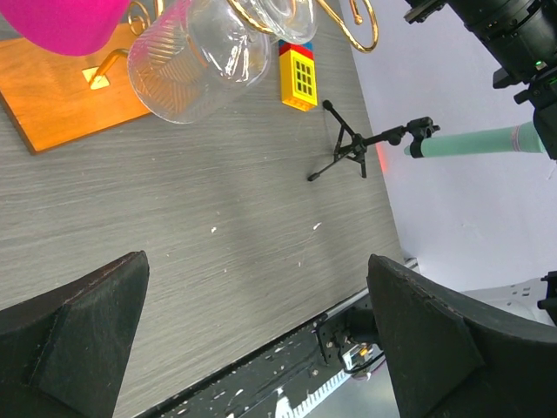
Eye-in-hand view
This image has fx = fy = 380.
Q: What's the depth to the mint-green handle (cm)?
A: 49.7cm
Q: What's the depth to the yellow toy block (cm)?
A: 70.7cm
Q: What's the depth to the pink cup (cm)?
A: 24.5cm
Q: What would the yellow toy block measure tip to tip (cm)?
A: 10.8cm
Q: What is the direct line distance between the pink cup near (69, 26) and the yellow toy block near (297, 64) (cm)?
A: 52.3cm
